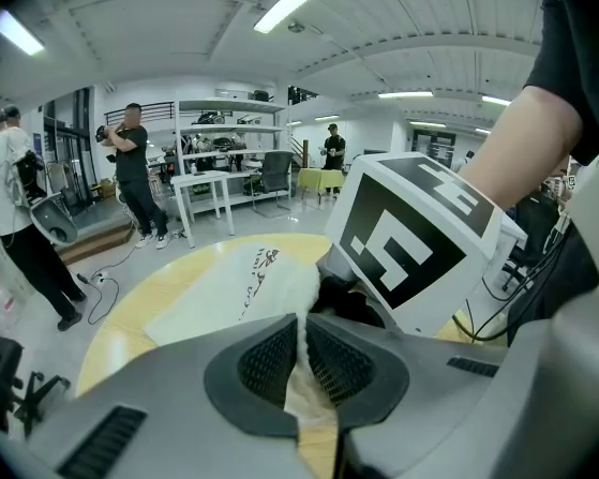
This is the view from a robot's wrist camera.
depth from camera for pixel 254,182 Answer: 2.77 m
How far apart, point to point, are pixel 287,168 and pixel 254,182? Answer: 0.68 m
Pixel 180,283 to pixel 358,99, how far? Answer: 5.79 m
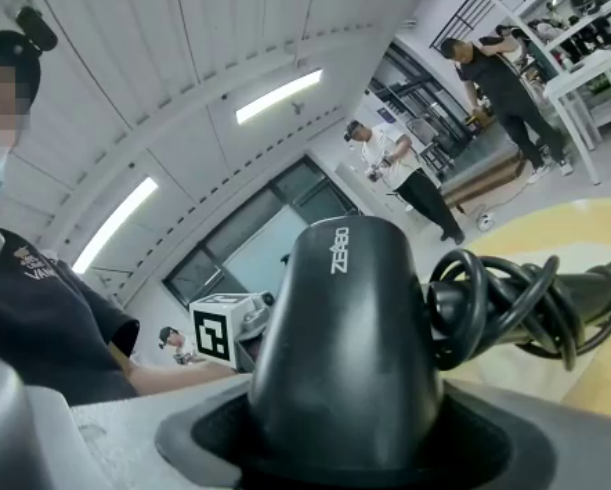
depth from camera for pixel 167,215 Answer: 3.04 m
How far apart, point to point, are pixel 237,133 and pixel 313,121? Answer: 1.74 m
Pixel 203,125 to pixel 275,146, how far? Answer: 1.71 m
